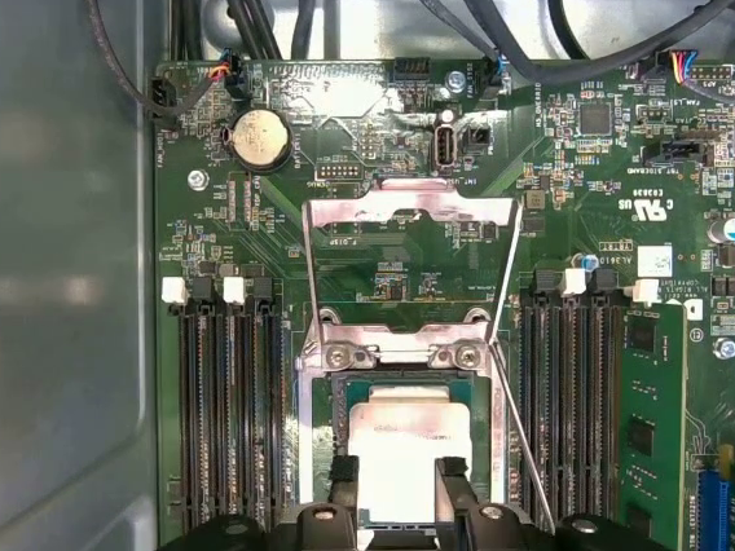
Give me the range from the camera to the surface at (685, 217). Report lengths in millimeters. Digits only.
188

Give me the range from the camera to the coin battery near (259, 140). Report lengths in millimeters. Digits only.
183

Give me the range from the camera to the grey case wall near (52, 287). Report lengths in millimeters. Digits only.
132

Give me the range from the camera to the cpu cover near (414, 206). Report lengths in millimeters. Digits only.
182

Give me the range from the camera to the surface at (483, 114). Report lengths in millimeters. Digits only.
189

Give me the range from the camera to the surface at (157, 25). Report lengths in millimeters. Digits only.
193

